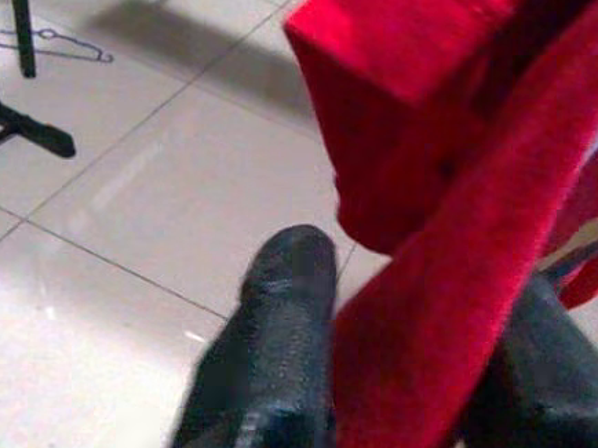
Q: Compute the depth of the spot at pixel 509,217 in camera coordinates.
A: The spot at pixel 509,217 lies at roughly 64 mm from the camera.
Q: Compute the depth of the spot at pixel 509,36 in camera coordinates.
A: The spot at pixel 509,36 lies at roughly 86 mm from the camera.
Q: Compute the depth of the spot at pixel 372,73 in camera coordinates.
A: The spot at pixel 372,73 lies at roughly 92 mm from the camera.
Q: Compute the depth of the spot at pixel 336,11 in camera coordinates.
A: The spot at pixel 336,11 lies at roughly 90 mm from the camera.
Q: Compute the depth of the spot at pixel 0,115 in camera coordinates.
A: The spot at pixel 0,115 lies at roughly 1169 mm from the camera.
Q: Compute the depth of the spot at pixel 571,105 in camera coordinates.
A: The spot at pixel 571,105 lies at roughly 67 mm from the camera.
